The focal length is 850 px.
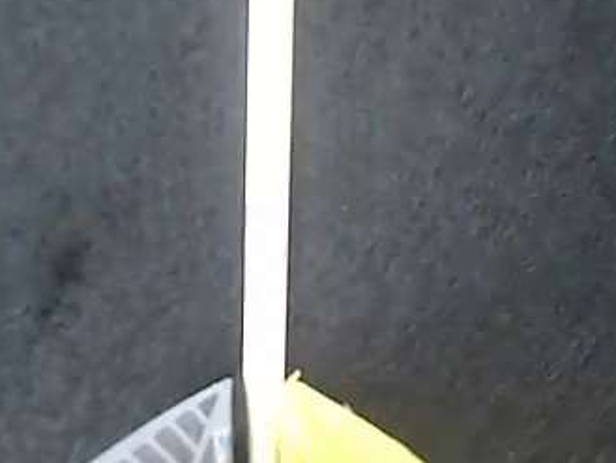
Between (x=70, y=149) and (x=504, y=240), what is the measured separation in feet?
0.23

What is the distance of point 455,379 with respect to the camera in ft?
0.45

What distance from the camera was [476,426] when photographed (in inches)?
5.48

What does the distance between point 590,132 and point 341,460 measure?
6.7 centimetres

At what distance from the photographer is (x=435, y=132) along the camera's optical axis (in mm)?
137

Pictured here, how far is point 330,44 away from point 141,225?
0.04m

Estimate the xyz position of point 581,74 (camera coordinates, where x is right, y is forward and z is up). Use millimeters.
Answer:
(44, 139, 25)

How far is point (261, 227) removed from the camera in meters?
0.14

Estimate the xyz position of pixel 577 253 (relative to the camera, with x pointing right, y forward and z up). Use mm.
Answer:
(44, 140, -4)

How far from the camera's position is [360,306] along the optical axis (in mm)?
136

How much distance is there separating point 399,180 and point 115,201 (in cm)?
4.5

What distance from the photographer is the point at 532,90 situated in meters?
0.14

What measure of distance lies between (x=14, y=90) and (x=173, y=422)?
55 millimetres

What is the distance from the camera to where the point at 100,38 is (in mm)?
130

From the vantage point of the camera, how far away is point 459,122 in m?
0.14

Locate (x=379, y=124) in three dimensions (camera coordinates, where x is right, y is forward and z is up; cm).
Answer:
(1.1, 13.6, 1.7)

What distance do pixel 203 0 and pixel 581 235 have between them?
7.1cm

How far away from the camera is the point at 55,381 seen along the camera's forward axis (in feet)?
0.43
